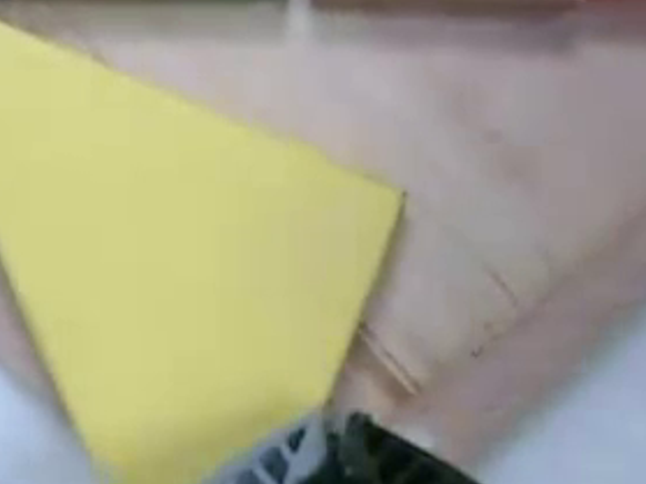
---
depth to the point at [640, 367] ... 14 cm
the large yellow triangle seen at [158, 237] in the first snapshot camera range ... 14 cm
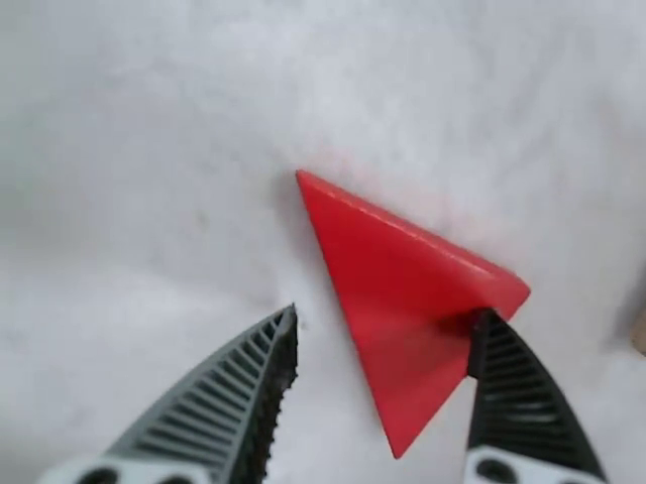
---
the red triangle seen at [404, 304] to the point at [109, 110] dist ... 9 cm
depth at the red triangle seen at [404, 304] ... 12 cm
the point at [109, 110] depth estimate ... 11 cm
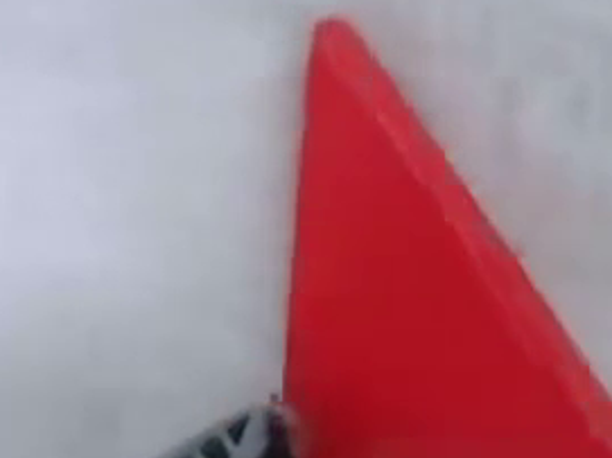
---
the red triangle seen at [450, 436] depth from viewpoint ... 11 cm
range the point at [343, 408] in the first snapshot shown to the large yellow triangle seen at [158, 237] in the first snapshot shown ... 3 cm
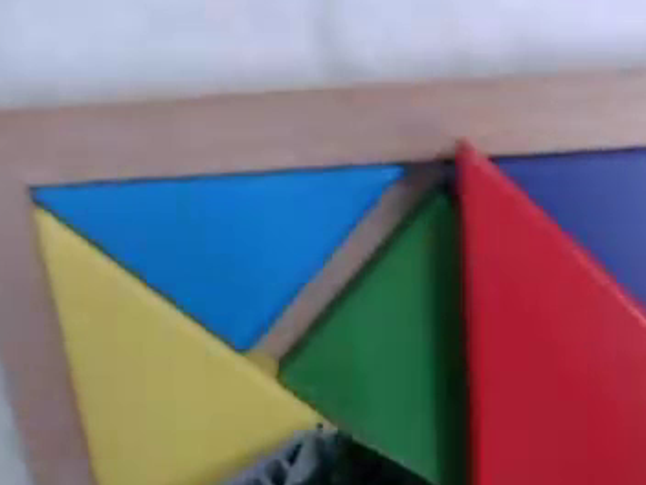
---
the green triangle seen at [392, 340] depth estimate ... 12 cm
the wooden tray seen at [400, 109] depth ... 12 cm
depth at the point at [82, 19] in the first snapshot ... 14 cm
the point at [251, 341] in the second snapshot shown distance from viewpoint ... 11 cm
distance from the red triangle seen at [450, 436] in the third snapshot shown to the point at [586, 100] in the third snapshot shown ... 4 cm
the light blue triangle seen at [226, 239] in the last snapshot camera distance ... 12 cm
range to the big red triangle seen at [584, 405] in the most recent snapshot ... 12 cm
